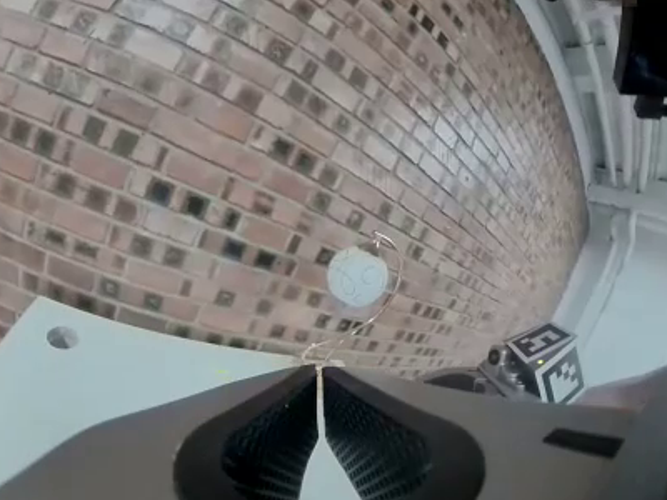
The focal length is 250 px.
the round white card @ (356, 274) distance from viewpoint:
0.517m
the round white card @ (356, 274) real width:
0.138m
